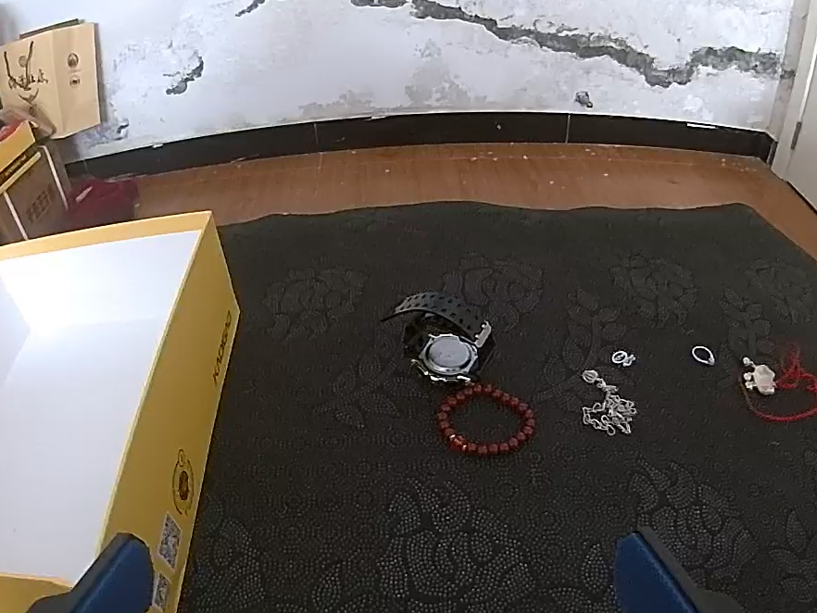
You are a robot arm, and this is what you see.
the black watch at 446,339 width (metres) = 0.07
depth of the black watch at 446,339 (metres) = 0.42
